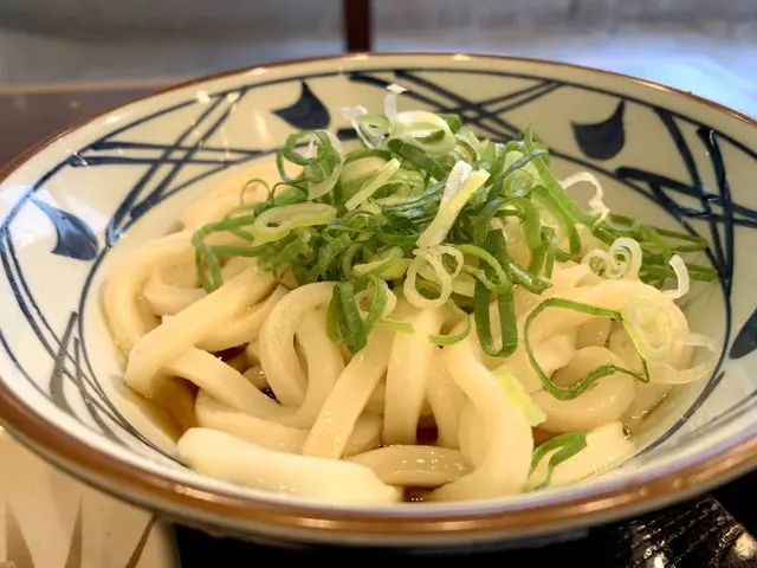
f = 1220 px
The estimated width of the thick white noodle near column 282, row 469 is 7 mm.
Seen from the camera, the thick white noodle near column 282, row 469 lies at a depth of 233 mm.
